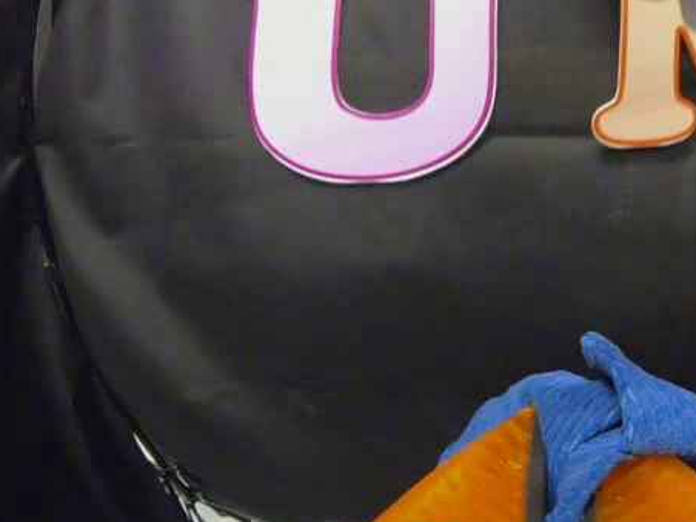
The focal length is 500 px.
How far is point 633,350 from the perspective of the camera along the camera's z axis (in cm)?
45.8

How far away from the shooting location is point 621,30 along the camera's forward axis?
0.334 meters

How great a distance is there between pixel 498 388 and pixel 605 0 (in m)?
0.458

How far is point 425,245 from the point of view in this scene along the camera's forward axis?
1.519 ft

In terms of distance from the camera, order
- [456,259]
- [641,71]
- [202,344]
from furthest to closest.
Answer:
1. [202,344]
2. [456,259]
3. [641,71]

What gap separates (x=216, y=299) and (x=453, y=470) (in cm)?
48.7

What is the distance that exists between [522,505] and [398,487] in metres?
0.587

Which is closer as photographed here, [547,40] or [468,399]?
[547,40]

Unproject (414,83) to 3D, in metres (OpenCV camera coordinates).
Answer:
(0.053, -0.181, 0.421)

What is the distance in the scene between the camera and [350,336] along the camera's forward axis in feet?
1.724

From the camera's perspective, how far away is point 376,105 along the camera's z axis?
438 mm

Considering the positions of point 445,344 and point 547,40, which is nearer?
point 547,40

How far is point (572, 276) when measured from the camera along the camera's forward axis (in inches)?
17.08

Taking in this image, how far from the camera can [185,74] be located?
0.477 meters

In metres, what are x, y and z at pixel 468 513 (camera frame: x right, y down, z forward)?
(0.018, 0.061, 0.090)

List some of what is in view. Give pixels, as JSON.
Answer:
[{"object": "blue ribbed cloth", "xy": [652, 422]}]

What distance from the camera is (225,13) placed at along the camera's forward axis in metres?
0.440

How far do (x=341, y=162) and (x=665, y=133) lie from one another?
306 mm
